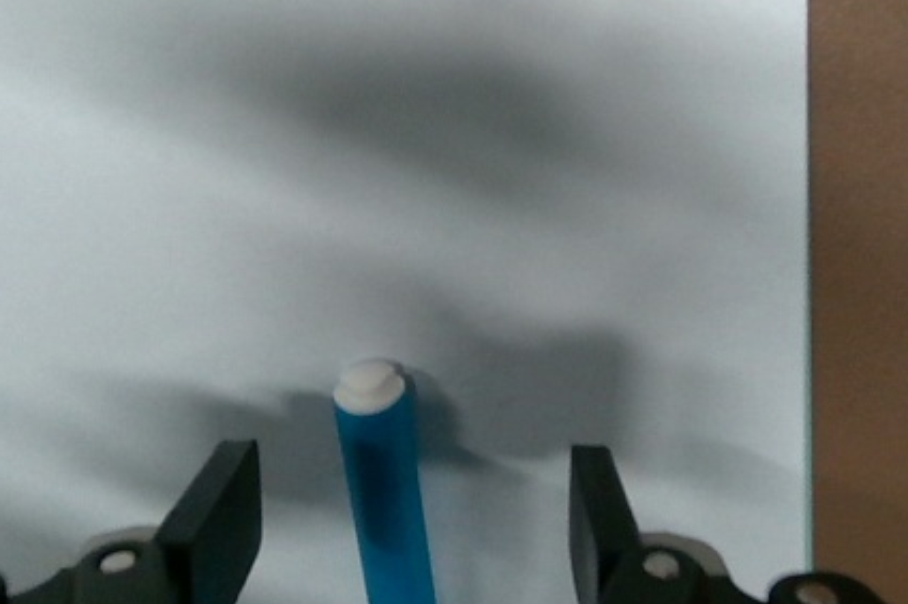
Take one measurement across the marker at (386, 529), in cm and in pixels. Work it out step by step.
Physical span: about 1.5 cm
Edge pixels: (356, 533), (424, 525)
Apparent span = sqrt((424 - 356)^2 + (533 - 525)^2) = 68 px
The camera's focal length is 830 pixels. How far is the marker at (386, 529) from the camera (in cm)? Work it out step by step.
Depth = focal length * physical span / apparent span = 830 * 1.5 / 68 = 18.3 cm
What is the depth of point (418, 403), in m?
0.183
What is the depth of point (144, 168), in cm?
17.0
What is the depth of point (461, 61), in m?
0.164
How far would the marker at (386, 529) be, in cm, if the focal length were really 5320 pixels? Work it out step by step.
Depth = focal length * physical span / apparent span = 5320 * 1.5 / 68 = 117.4 cm
